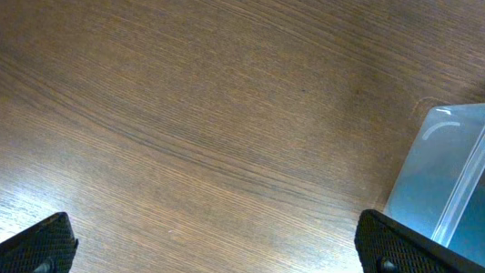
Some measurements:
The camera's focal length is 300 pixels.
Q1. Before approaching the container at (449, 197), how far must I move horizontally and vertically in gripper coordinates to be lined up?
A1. Shift 166 mm right and 68 mm down.

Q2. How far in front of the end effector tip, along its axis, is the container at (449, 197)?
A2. 93 mm in the pointing direction.

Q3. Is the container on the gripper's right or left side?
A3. Looks like right.

